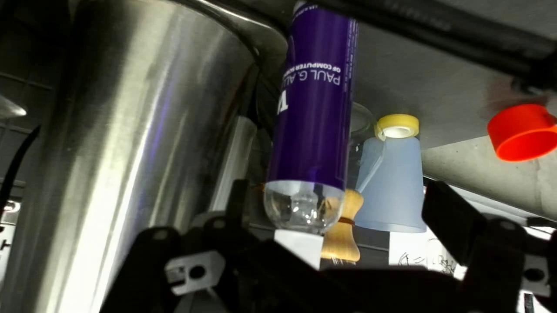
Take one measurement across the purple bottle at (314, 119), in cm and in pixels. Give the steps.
Actual span ≈ 4.4 cm
Opposite edges: (277, 113), (349, 125)
Span in pixels = √((349 − 277)² + (125 − 113)²) = 73 px
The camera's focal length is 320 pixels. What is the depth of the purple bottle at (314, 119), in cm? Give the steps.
Depth = focal length × actual span / span in pixels = 320 × 4.4 / 73 = 19.3 cm
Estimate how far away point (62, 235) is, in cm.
19.2
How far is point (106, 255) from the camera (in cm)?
19.2
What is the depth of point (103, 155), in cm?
20.0
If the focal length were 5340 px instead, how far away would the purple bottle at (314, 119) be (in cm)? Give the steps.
Depth = focal length × actual span / span in pixels = 5340 × 4.4 / 73 = 321.9 cm
